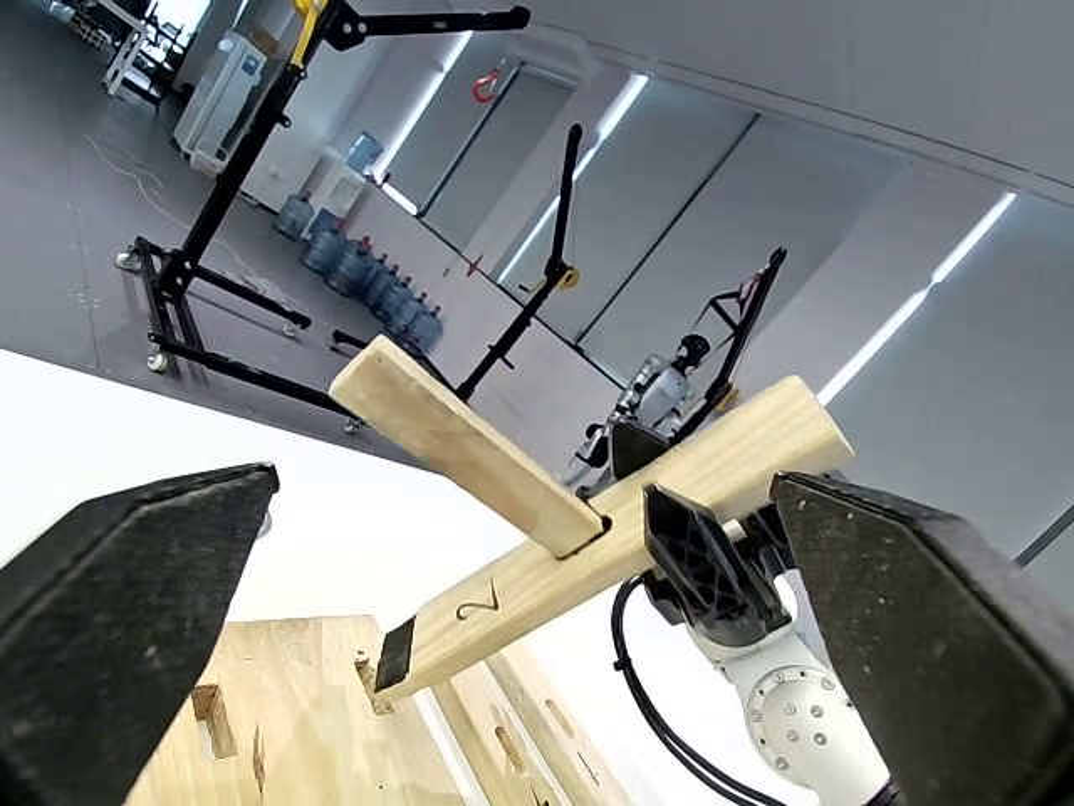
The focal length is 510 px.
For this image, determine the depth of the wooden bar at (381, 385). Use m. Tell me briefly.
The distance between the lens and the wooden bar at (381, 385) is 0.172 m.

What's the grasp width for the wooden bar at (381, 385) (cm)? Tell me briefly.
The real width of the wooden bar at (381, 385) is roughly 2.5 cm.

